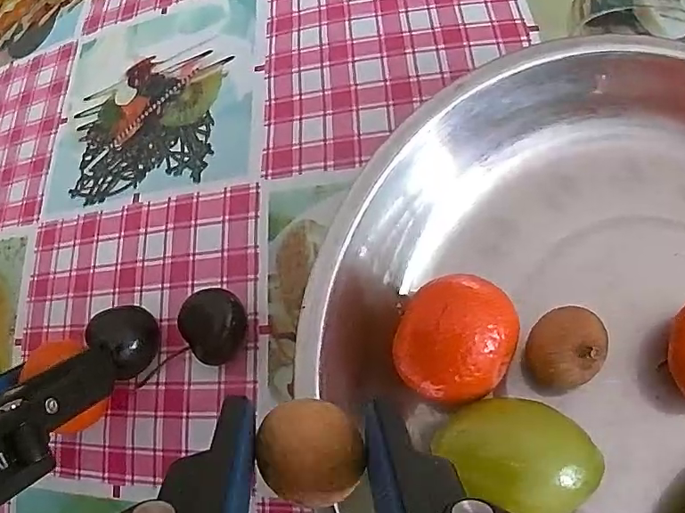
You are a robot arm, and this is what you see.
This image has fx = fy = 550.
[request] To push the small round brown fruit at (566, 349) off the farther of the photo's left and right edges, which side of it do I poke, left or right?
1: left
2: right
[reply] 2: right
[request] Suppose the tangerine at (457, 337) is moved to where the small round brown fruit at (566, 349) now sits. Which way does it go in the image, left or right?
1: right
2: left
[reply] 1: right
